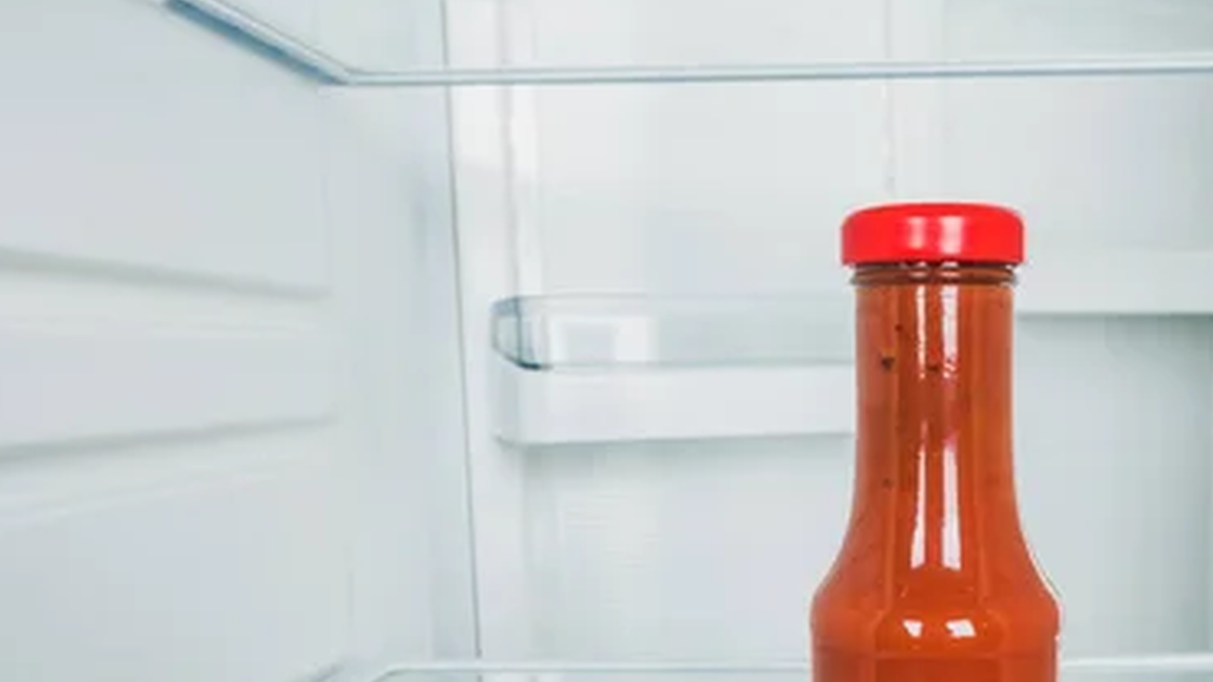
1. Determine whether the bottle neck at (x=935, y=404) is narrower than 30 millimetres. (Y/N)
N
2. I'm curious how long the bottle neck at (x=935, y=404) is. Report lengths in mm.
Around 78 millimetres
